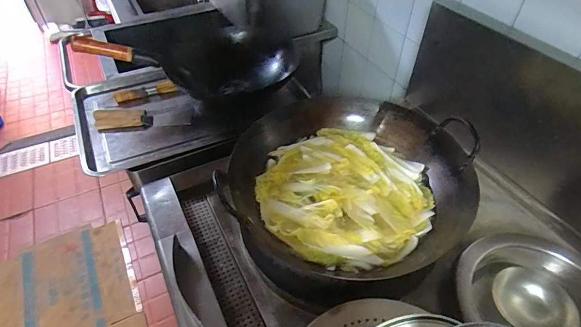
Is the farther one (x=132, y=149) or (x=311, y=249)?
(x=132, y=149)

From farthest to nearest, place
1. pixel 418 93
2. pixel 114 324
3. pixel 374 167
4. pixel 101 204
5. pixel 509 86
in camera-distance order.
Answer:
1. pixel 101 204
2. pixel 114 324
3. pixel 418 93
4. pixel 509 86
5. pixel 374 167

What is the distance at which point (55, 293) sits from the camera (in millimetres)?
1468

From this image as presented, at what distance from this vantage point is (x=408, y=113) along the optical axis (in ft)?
2.613

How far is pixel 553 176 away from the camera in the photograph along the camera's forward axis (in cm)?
90.1

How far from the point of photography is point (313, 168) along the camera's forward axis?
0.773 m

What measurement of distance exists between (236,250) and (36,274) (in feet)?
4.206

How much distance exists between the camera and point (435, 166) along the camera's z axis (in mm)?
736

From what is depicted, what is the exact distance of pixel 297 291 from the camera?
0.675 meters

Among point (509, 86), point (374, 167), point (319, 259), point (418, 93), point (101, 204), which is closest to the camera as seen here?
point (319, 259)

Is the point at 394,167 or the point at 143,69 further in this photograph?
the point at 143,69

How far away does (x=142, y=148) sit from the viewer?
889 mm

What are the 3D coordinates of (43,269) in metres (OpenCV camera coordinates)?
(-1.052, 0.451, 1.551)

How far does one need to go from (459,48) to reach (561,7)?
228mm

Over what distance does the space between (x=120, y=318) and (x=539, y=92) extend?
1.513m

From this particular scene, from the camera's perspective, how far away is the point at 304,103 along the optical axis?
0.813m

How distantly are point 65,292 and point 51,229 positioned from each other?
0.382 m

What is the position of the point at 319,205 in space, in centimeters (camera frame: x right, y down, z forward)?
(5.5, 8.1, 69.4)

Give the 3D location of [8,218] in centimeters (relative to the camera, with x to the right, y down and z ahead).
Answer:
(-135.5, 26.2, 174.7)

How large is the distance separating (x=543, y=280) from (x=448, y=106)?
462 millimetres

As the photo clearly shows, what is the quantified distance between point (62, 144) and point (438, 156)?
7.113ft

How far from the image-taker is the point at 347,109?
0.832 m

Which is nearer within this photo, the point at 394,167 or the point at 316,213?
the point at 316,213
